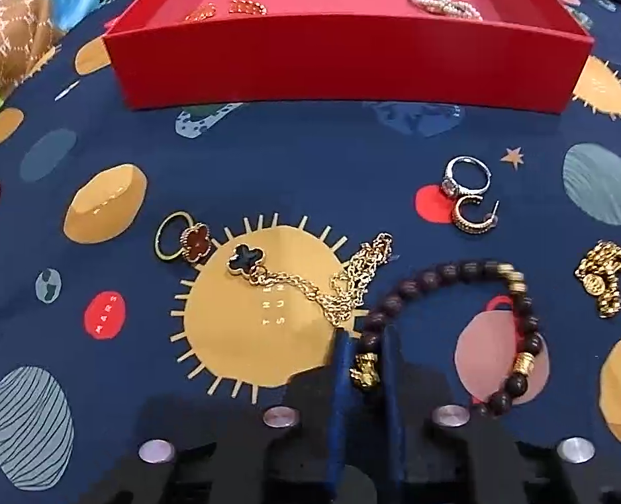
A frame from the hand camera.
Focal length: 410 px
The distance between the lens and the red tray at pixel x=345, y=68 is 0.17 m.
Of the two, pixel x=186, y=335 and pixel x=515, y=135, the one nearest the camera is pixel x=186, y=335.
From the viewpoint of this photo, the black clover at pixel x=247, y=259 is 0.15 m away.
